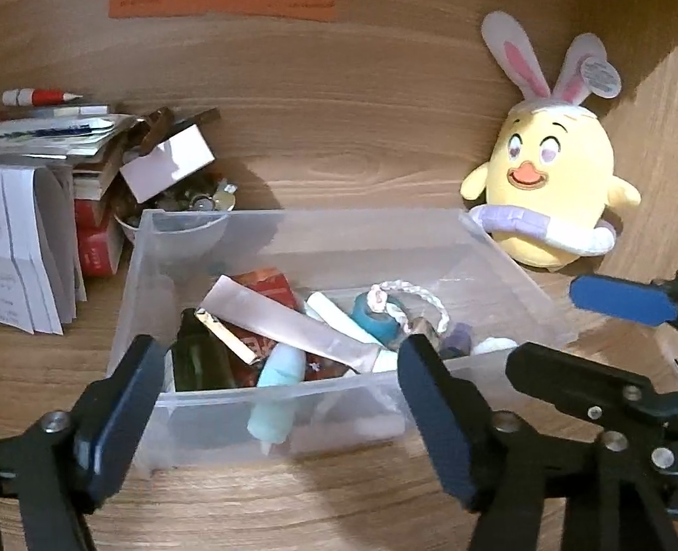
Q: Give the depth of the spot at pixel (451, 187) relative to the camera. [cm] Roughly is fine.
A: Somewhere near 48 cm.
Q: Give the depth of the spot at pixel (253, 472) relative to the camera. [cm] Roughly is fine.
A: Somewhere near 20 cm.
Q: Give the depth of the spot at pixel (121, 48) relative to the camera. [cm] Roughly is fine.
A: Somewhere near 28 cm.
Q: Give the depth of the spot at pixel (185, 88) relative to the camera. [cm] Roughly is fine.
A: Somewhere near 32 cm.
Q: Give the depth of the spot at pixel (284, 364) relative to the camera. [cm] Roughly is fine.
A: Somewhere near 23 cm.
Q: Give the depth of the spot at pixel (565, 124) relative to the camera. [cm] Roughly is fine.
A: Somewhere near 34 cm.
